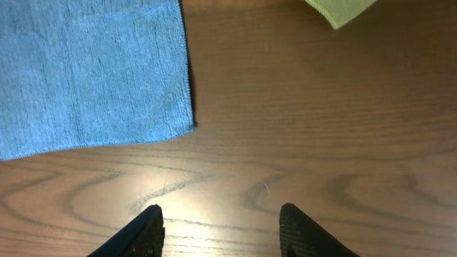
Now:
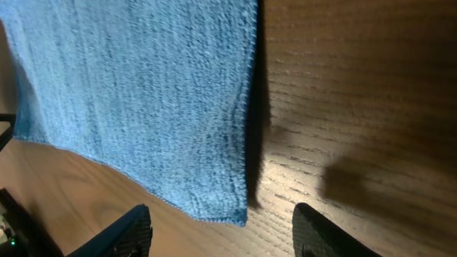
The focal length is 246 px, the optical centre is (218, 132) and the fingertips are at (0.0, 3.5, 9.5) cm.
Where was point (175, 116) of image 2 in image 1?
[149, 93]
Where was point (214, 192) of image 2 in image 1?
[178, 118]
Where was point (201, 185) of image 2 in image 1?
[172, 116]
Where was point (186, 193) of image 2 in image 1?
[163, 124]
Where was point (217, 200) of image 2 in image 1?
[180, 123]
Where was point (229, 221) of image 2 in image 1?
[186, 131]
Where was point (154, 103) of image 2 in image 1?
[135, 90]
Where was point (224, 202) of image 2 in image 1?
[183, 123]
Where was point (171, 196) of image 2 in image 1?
[151, 136]
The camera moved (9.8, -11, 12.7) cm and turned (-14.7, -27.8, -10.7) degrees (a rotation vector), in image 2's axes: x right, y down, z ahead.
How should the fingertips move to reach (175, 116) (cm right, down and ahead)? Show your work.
In image 1: (149, 93)
Lens distortion: small
Corrected for the turn = (149, 93) rotated by (14.7, 27.8, 10.7) degrees = (286, 22)
Disparity in x = 286 - 175 = 111 px
Pixels from centre = 286 - 218 = 68 px
Depth = (focal length * move right - pixels from centre * move ahead) / disparity = (246 * 9.8 - 68 * 12.7) / 111 = (2410.8 - 863.6) / 111 = 1547.2 / 111 = 13.9 cm
Right of the camera = (x - centre x) * depth / focal length = (175 - 218) * 13.9 / 246 = -2.4 cm
Down from the camera = (y - centre y) * depth / focal length = (116 - 132) * 13.9 / 246 = -0.9 cm
From the fingertips = (right, down, depth) - fingertips = (-2.4, -0.9, 13.9) - (0.0, 3.5, 9.5) = (-2.4, -4.4, 4.4) cm
Would the fingertips close on that exact spot? no
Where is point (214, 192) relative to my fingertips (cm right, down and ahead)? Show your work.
In image 1: (178, 118)
Lens distortion: small
Corrected for the turn = (178, 118) rotated by (14.7, 27.8, 10.7) degrees = (312, 53)
Disparity in y = 53 - 192 = -139 px
Pixels from centre = 53 - 132 = -79 px
Depth = (focal length * move down - pixels from centre * move ahead) / disparity = (246 * (-11) - (-79) * 12.7) / (-139) = (-2706 - (-1003.3)) / (-139) = -1702.7 / (-139) = 12.2 cm
Right of the camera = (x - centre x) * depth / focal length = (214 - 218) * 12.2 / 246 = -0.2 cm
Down from the camera = (y - centre y) * depth / focal length = (192 - 132) * 12.2 / 246 = 3.0 cm
From the fingertips = (right, down, depth) - fingertips = (-0.2, 3.0, 12.2) - (0.0, 3.5, 9.5) = (-0.2, -0.5, 2.7) cm
Would the fingertips close on that exact spot? no
